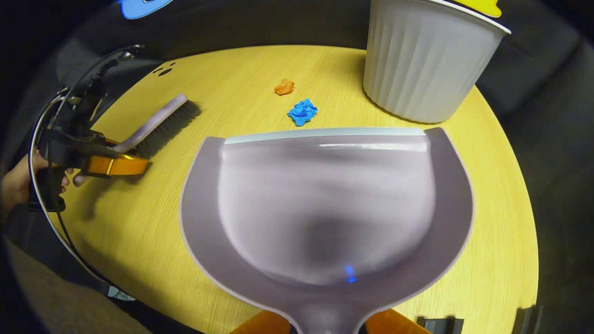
Q1. Of the surface at 312,144 and the surface at 279,101, which has the smaller depth?
A1. surface at 312,144

Q2. What depth would a depth sensor at the camera report for the surface at 319,283 in inches? Number only.
A2. 5.3

Q3. Give me the range from the camera to the surface at 419,140. (Unit: inches) Number only.
A3. 6.5

Q4. Which has the larger distance to the camera, the surface at 199,68 or the surface at 378,169?
A4. surface at 199,68

Q5. What distance separates the surface at 378,169 from the surface at 312,144 in inches? Number only.
A5. 2.3

Q6. Give the 3D distance separating the surface at 319,283 and the surface at 419,140. (Unit: inches) Number only.
A6. 6.1

